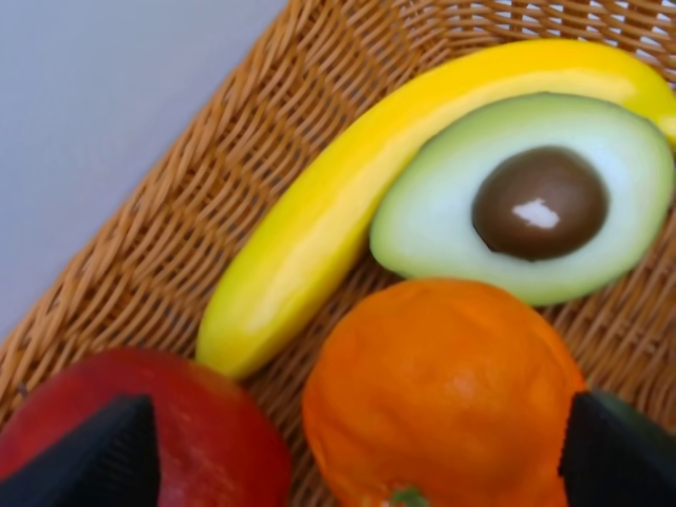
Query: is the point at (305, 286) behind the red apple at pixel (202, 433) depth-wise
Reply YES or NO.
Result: YES
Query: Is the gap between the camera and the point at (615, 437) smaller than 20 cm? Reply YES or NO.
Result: YES
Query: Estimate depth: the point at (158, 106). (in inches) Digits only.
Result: 9
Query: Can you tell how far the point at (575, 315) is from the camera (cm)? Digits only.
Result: 22
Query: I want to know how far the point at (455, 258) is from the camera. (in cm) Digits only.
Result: 20
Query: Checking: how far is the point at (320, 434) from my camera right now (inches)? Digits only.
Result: 6
